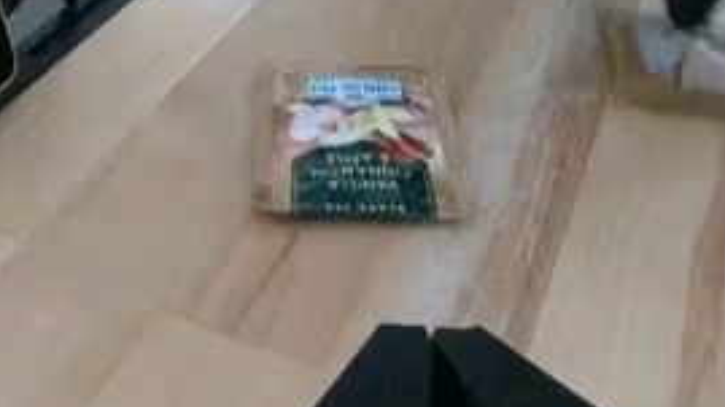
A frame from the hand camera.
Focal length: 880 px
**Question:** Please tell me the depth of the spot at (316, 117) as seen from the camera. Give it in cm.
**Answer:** 29.4 centimeters.

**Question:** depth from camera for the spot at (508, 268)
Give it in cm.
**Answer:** 25.4 centimeters.

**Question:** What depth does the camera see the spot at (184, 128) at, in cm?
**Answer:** 28.8 centimeters.

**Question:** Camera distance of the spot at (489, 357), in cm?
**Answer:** 9.4 centimeters.

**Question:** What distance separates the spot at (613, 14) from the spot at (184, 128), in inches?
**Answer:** 7.3 inches.

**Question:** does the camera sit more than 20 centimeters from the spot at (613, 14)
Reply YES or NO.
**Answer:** YES.

